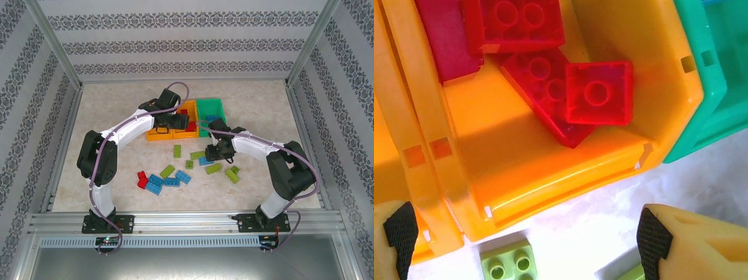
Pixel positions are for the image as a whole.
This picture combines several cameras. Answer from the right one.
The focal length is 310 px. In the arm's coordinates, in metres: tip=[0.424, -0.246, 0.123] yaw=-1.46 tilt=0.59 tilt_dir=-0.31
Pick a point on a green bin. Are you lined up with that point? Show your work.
Green bin: pixel (720, 69)
Going straight down, the gripper lands at: (483, 173)
Error right in the picture ≈ 0.098 m
Error up in the picture ≈ 0.054 m
Picture right, in the arm's axes = (cos(yaw), sin(yaw)) = (cos(-1.46), sin(-1.46)) = (0.111, -0.994)
Picture up, in the arm's axes = (-sin(yaw), cos(yaw)) = (0.994, 0.111)
Move = error right * picture right + error up * picture up = 0.098 * (0.111, -0.994) + 0.054 * (0.994, 0.111) = (0.065, -0.091) m
Goal = tip + move = (0.424, -0.246) + (0.065, -0.091) = (0.489, -0.337) m
Length of the move = sqrt(0.065^2 + (-0.091)^2) = 0.112 m
Lined up (within 0.02 m)? 0.112 >= 0.02, so no
